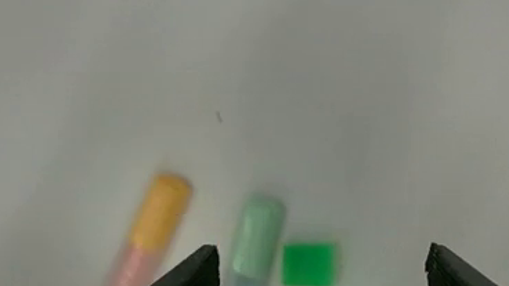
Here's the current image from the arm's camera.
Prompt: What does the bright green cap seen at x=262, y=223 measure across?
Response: 2.5 cm

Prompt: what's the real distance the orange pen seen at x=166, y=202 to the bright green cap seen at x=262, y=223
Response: 5.8 cm

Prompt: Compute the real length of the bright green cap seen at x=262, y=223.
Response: 5.0 cm

